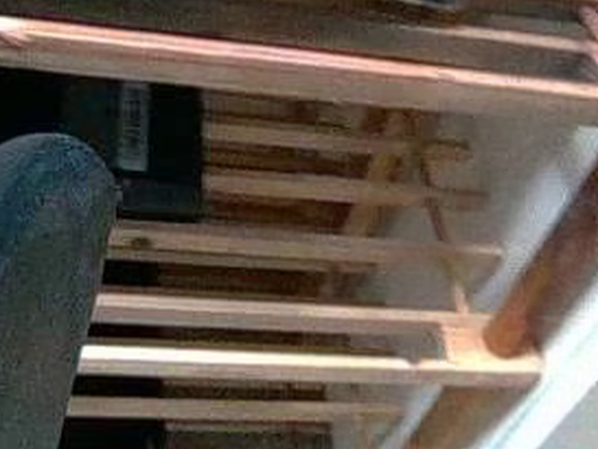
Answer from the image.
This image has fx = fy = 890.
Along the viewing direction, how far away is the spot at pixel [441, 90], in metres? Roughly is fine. approximately 0.28 m
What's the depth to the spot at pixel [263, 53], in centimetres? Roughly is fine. approximately 27 cm
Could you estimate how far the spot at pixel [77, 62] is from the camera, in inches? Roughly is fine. approximately 10 in
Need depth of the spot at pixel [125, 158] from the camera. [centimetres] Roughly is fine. approximately 45 cm
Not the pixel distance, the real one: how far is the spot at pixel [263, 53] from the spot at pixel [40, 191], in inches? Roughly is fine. approximately 8 in
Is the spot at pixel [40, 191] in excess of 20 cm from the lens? no
